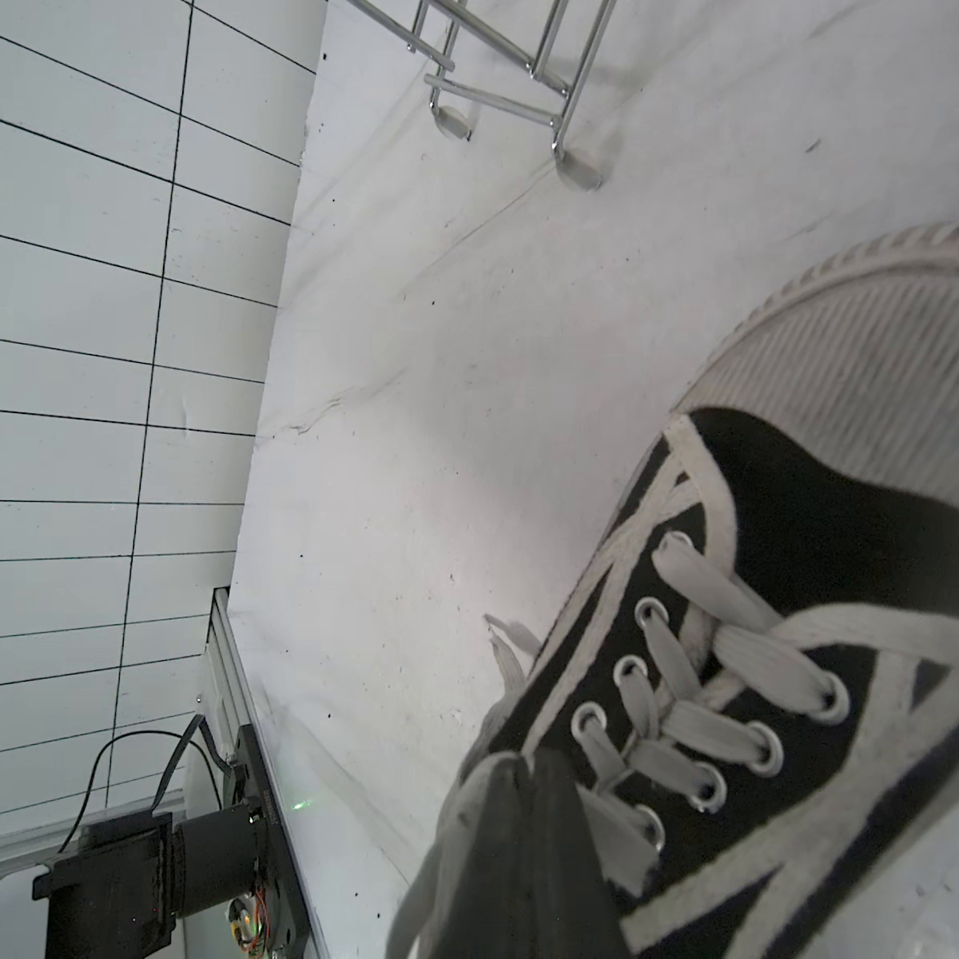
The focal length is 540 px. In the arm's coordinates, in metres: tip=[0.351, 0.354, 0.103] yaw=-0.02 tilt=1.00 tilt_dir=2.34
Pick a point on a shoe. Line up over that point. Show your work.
Shoe: at (905, 497)
Going straight down, the gripper lands at: (634, 752)
Offset right in the picture ~ 0.050 m
Offset up in the picture ~ 0.048 m
Picture right, in the arm's axes = (cos(yaw), sin(yaw)) = (cos(-0.02), sin(-0.02)) = (1.000, -0.020)
Picture up, in the arm's axes = (-sin(yaw), cos(yaw)) = (0.020, 1.000)
Move = offset right * picture right + offset up * picture up = 0.050 * (1.000, -0.020) + 0.048 * (0.020, 1.000) = (0.051, 0.047) m
New position = tip + move = (0.351, 0.354) + (0.051, 0.047) = (0.402, 0.401) m
Distance to move = sqrt(0.051**2 + 0.047**2) = 0.069 m
Lined up before moving (within 0.02 m)? 0.069 >= 0.02, so no
